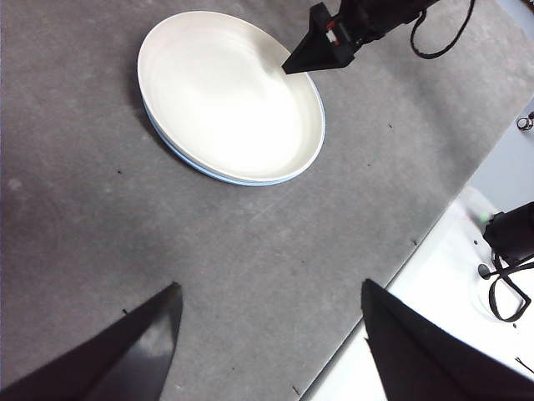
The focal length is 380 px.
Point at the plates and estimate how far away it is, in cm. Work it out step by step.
Pixel: (229, 95)
Endpoints: (155, 25), (301, 172)
Apparent span = √((301 - 155)² + (172 - 25)²) = 207 px
Real span ≈ 20.7 cm
Distance from the camera = focal length · real span / apparent span = 380 · 20.7 / 207 = 38.0 cm
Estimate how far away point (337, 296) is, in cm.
38.2
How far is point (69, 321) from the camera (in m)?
0.284
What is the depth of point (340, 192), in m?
0.435
